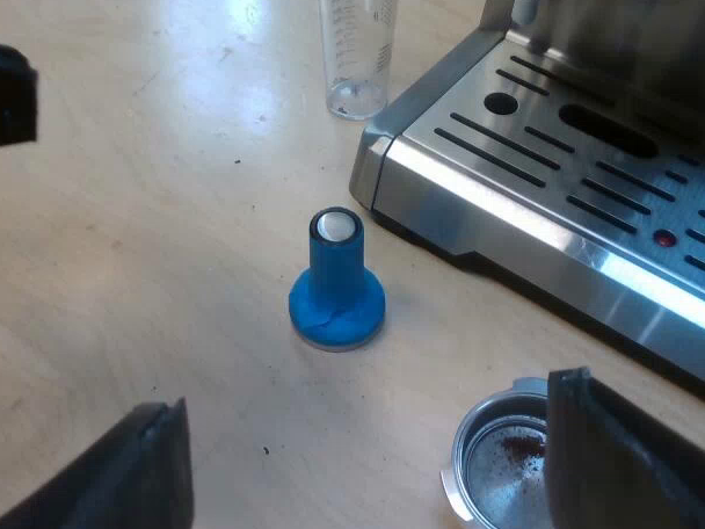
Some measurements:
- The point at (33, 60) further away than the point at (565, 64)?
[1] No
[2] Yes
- [2] Yes
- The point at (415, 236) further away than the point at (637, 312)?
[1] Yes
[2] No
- [1] Yes
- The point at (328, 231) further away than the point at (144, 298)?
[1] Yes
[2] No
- [2] No
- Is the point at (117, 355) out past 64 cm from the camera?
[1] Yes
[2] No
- [2] No
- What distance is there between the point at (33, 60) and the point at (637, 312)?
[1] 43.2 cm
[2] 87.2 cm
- [1] 43.2 cm
